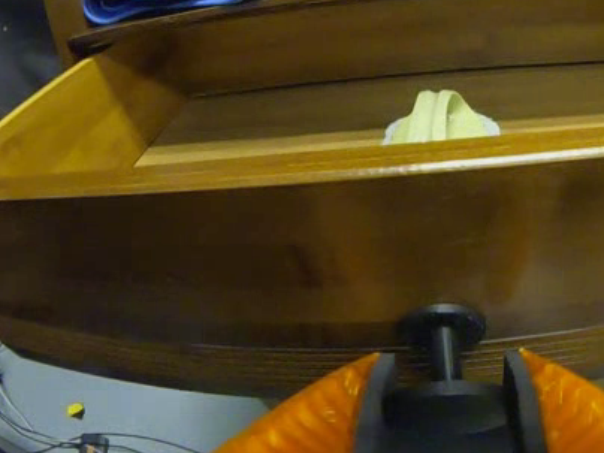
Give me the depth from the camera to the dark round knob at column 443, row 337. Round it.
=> approximately 13 cm
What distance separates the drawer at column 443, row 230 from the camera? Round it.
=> approximately 12 cm
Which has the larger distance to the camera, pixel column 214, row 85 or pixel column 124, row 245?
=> pixel column 214, row 85
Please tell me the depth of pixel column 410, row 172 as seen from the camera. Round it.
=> approximately 11 cm
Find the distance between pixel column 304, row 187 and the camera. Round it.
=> approximately 12 cm
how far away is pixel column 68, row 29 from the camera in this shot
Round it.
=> approximately 32 cm
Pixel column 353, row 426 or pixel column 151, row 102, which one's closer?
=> pixel column 353, row 426
